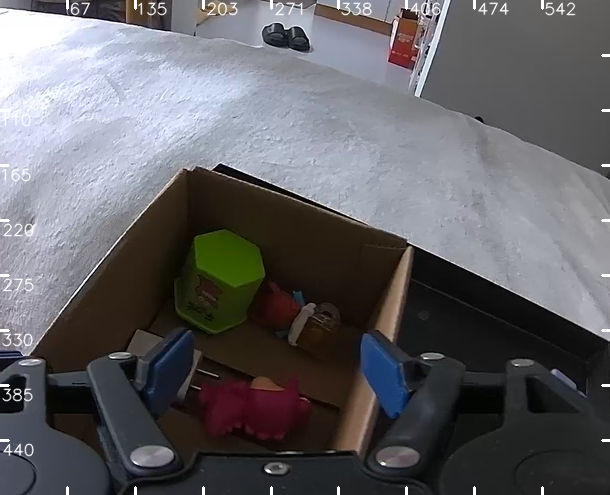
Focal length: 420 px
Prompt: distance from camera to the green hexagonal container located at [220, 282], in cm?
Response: 24.4

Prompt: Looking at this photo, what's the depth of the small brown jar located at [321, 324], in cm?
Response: 26.8

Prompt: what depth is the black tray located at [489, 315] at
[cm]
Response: 34.6

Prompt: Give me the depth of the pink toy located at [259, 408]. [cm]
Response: 22.6

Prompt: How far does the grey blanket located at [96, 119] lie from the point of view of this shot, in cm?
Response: 45.8

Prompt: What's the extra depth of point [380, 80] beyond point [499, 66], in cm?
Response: 50.6

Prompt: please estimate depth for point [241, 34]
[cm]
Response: 201.1

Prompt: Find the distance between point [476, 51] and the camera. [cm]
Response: 134.3

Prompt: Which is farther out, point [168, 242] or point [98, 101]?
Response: point [98, 101]

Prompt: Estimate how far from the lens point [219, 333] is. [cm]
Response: 27.5

